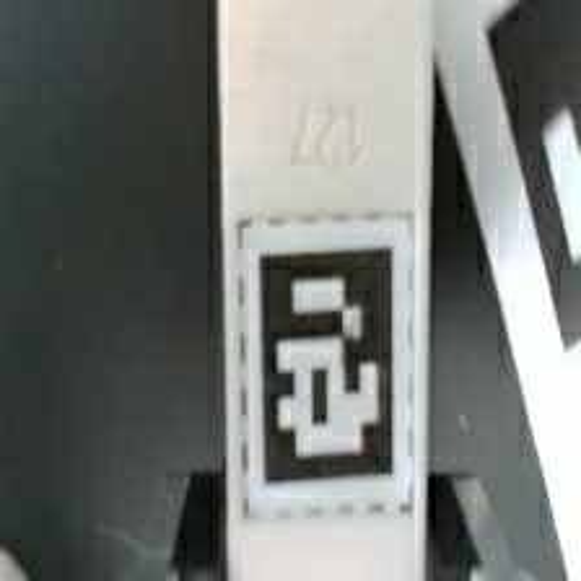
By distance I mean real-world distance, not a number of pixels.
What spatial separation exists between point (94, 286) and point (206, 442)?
3.8 centimetres

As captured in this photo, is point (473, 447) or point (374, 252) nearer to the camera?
point (374, 252)

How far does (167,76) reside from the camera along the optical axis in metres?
0.099

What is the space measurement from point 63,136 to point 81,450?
0.163ft

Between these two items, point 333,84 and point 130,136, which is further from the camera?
point 130,136

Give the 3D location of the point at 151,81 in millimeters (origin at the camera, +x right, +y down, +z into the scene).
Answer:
(-35, -28, 99)

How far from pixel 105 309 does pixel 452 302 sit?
0.297ft

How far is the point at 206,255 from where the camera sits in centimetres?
10.5

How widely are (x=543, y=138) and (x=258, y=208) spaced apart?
7.2 centimetres

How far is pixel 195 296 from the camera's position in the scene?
108 mm

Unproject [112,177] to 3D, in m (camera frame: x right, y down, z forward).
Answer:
(-0.046, -0.015, 0.104)

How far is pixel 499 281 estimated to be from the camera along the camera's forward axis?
10.0cm

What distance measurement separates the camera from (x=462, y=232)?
9.9cm

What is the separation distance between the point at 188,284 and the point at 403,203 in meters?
0.065

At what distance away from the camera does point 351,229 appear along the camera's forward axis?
0.198ft

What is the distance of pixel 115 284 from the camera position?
0.357 ft

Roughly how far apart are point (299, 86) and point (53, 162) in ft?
0.254

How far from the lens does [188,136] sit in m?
0.101

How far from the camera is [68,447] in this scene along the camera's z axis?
0.118m

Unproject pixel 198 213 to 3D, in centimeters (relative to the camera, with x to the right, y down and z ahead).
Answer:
(-2.4, -1.0, 10.4)

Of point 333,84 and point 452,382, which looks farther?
point 452,382
